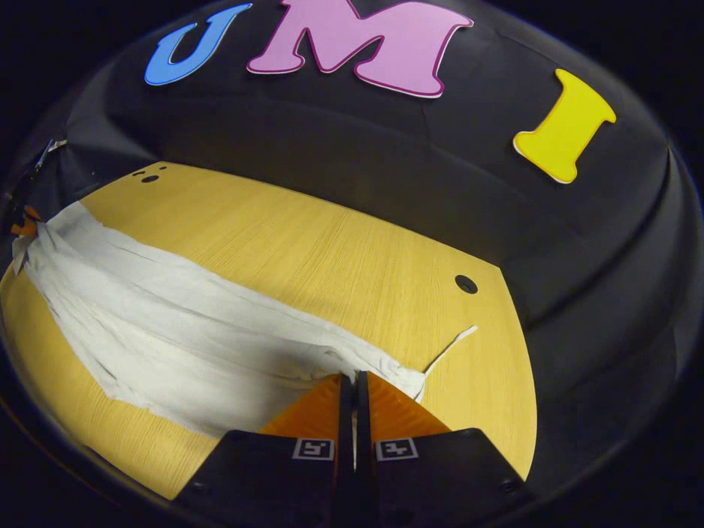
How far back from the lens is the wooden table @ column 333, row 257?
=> approx. 393 millimeters
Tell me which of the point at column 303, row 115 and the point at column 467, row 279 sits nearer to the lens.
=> the point at column 303, row 115
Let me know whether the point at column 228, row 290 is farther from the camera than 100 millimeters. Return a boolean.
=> true
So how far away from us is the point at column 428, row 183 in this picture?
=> approx. 438 millimeters
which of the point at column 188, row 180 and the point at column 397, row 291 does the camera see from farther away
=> the point at column 188, row 180
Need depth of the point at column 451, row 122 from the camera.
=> approx. 327 millimeters
